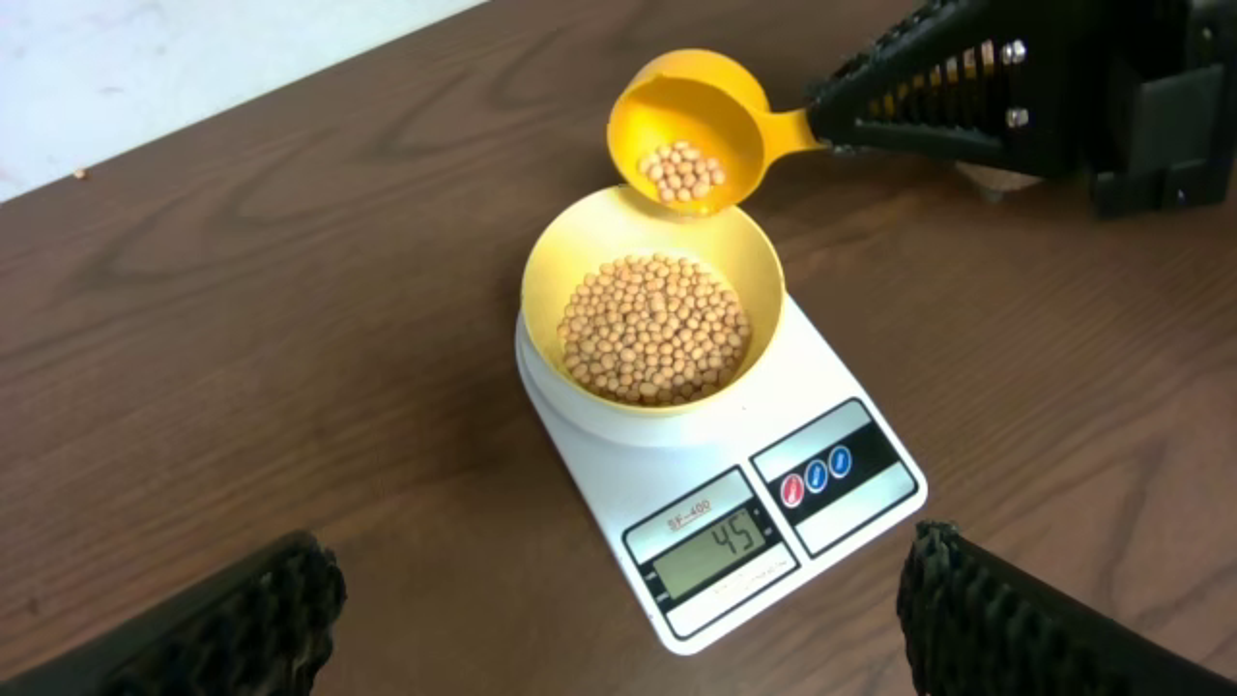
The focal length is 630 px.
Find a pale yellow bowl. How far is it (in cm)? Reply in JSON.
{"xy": [615, 225], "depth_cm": 32.2}
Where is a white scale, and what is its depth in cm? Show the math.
Location: (741, 492)
Edge pixels: (584, 497), (837, 357)
Size in pixels = sqrt((837 - 584)^2 + (497 - 357)^2) = 289 px
Actual size: about 15.2 cm
Depth = focal length * actual size / size in pixels = 630 * 15.2 / 289 = 33.1 cm
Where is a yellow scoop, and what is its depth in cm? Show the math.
Location: (692, 99)
Edge pixels: (657, 58), (747, 195)
Size in pixels = sqrt((747 - 657)^2 + (195 - 58)^2) = 164 px
Actual size: about 6.3 cm
Depth = focal length * actual size / size in pixels = 630 * 6.3 / 164 = 24.2 cm
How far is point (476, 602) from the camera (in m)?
0.307
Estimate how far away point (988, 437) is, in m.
0.334
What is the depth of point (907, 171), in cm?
41.9
